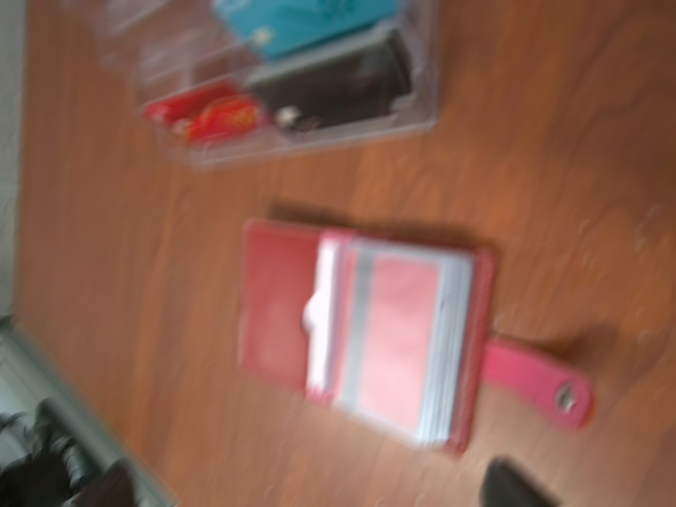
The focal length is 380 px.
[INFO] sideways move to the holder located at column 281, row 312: Left 17 mm
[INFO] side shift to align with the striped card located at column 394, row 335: Right 48 mm
